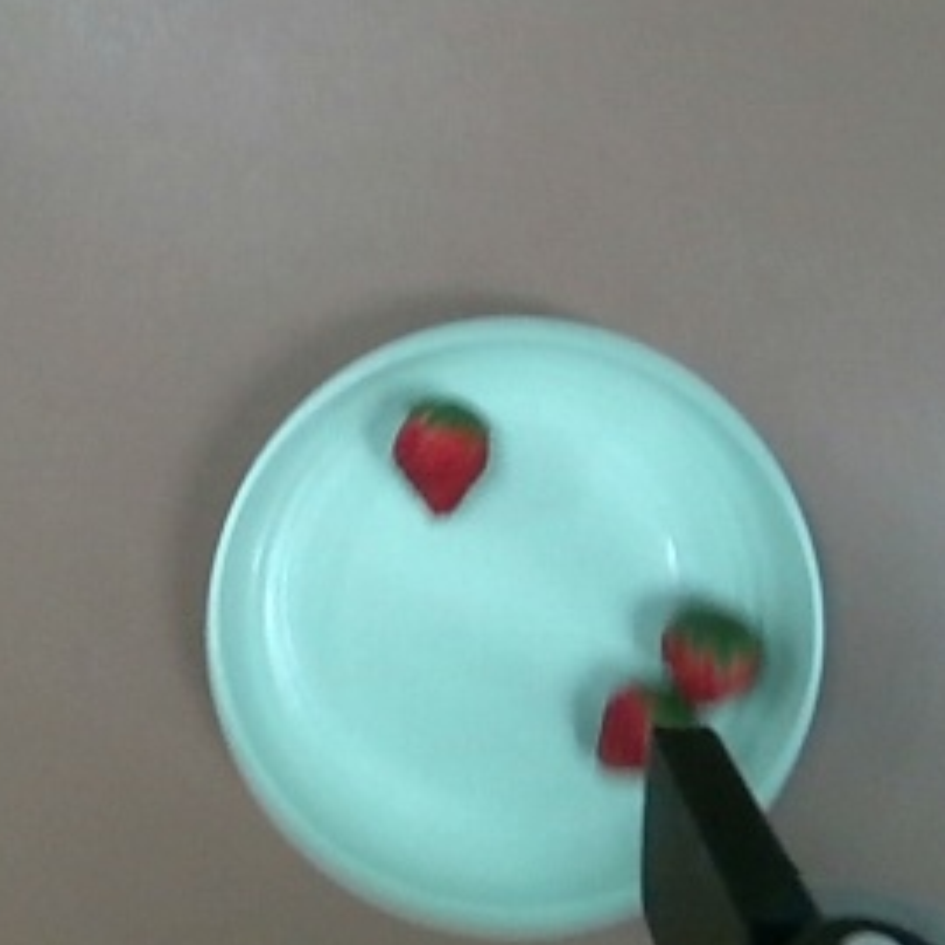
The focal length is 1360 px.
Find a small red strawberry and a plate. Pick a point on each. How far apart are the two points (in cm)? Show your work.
Small red strawberry: at (442, 446), depth ≈ 44.1 cm
Plate: at (411, 666), depth ≈ 46.0 cm
Offset in the image plane ≈ 7.8 cm
Depth offset = 46.0 - 44.1 = 1.9 cm
Total distance = √(offset in the image plane² + depth offset²) = √(7.8² + 1.9²) = 8.0 cm
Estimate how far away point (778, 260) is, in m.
0.453
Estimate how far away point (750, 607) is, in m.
0.445
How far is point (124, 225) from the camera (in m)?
0.467
